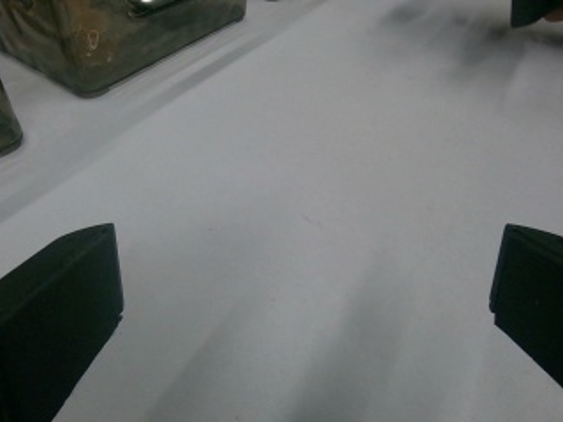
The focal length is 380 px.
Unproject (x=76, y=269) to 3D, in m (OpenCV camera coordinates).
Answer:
(-0.038, 0.011, 0.069)

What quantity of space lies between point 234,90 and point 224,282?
128 millimetres

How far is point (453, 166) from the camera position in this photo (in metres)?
0.207

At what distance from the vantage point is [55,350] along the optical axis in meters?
0.064

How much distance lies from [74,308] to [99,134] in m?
0.137

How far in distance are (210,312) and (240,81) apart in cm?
15.0

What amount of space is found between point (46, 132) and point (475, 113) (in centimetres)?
24.8

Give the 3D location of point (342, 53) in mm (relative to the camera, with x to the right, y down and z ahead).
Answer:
(43, -113, 273)

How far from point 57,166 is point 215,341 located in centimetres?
10.9

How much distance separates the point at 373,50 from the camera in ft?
0.930

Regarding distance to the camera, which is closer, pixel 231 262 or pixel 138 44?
pixel 231 262

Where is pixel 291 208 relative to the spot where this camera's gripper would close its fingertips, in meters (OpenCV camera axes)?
(-0.003, -0.008, 0.057)

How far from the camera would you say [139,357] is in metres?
0.119

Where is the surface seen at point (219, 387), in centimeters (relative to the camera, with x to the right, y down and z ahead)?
(-1.9, 5.5, 11.7)

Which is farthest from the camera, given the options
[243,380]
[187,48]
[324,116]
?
[187,48]

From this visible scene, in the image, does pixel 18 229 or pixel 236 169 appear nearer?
pixel 18 229

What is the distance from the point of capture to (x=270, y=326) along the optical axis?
0.436 ft

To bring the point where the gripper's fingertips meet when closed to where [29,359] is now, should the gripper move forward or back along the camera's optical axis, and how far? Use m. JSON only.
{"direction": "back", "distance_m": 0.055}

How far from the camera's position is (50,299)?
0.062 m

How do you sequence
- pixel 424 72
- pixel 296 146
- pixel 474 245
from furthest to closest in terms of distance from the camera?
pixel 424 72 > pixel 296 146 > pixel 474 245

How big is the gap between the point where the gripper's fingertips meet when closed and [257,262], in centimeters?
4.2

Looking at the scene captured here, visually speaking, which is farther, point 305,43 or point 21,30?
point 305,43

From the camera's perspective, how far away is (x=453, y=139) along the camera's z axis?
0.731 ft

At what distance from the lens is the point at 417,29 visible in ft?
1.060

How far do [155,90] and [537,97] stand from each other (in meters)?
0.259

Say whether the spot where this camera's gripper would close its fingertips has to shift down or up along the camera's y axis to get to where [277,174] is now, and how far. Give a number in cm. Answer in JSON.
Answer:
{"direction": "up", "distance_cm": 2.4}

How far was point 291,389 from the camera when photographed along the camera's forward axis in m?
0.120
